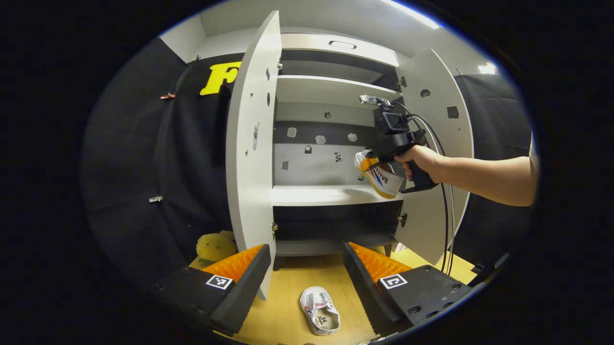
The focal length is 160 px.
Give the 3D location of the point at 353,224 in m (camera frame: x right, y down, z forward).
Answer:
(0.207, 0.254, 0.612)

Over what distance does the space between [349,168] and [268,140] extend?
467 millimetres

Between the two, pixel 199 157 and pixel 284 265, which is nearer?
pixel 284 265

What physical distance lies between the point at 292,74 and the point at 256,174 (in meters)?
0.635

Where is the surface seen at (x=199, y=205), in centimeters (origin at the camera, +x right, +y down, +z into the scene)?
(-62.7, 21.3, 72.1)

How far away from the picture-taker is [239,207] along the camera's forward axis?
0.171 meters

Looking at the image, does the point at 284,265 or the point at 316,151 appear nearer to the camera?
the point at 284,265

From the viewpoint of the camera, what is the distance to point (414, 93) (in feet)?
1.145

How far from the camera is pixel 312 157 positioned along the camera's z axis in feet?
2.265

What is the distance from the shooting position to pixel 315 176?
70.3 cm

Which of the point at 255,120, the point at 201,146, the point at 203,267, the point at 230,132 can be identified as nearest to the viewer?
the point at 230,132

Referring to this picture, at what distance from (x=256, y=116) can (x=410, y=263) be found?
759 mm

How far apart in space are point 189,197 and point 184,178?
0.430ft

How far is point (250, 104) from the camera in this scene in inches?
7.54

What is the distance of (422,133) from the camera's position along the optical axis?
0.232 metres

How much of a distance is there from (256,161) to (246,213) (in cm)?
10.5

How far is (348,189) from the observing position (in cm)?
58.0

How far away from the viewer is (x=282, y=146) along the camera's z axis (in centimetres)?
67.5

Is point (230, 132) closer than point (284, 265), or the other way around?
point (230, 132)

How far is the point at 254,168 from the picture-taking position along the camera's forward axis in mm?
245

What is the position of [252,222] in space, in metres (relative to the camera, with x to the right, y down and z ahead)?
(-0.085, 0.087, 0.218)

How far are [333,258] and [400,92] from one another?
80.2cm

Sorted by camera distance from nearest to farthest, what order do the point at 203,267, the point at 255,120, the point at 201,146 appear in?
the point at 255,120
the point at 203,267
the point at 201,146
